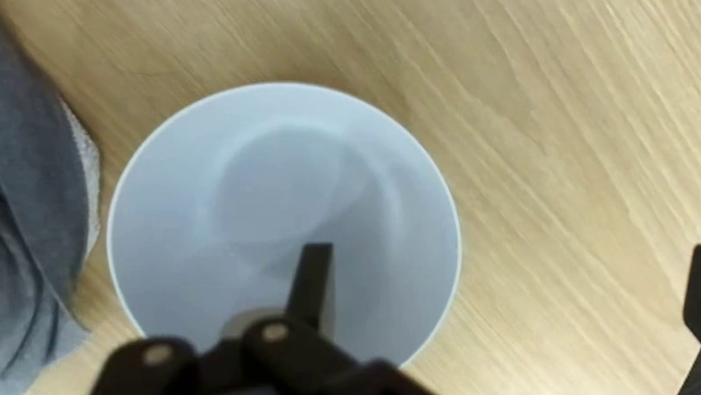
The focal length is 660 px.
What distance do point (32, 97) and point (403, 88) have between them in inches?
7.28

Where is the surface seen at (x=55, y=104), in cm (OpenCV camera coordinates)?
(-14.8, -4.7, 33.8)

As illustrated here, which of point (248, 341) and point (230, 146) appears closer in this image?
point (248, 341)

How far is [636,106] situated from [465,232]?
0.120 meters

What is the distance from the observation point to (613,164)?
374 millimetres

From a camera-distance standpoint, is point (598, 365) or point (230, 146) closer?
point (230, 146)

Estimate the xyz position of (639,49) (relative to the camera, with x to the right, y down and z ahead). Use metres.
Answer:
(0.158, -0.081, 0.351)

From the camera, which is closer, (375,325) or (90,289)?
(375,325)

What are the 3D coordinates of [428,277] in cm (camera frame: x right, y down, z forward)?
(4.2, 4.3, 34.7)

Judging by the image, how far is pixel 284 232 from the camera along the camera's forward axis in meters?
0.364

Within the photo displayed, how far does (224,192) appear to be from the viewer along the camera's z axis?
351 millimetres

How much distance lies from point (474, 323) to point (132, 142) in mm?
230

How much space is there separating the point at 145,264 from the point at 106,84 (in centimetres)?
10.1

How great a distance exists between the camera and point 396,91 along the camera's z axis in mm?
357

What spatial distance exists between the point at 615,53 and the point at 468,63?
8.1 cm

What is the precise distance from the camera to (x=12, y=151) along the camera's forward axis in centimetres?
31.9

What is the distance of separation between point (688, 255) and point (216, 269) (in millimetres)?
284

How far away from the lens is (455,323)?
1.340 feet

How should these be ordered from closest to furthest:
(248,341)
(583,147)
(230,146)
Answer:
(248,341) < (230,146) < (583,147)

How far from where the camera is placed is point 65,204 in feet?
1.111

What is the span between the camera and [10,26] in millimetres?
344

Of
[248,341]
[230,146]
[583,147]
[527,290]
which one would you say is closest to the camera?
[248,341]

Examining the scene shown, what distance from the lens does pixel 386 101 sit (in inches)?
14.13
